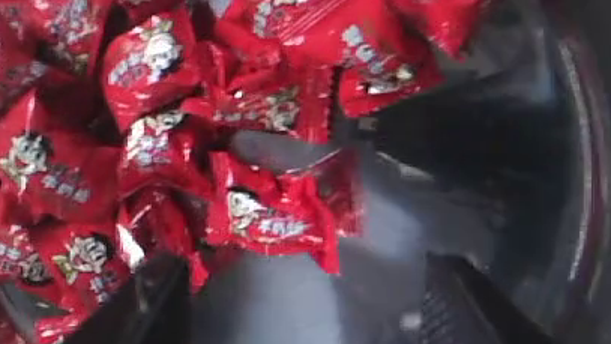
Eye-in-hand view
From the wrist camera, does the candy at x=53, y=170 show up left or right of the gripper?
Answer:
left
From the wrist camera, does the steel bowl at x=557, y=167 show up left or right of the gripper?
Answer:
right
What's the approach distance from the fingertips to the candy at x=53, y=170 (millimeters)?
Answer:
79mm
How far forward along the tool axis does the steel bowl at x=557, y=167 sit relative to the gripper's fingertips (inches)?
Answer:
3in
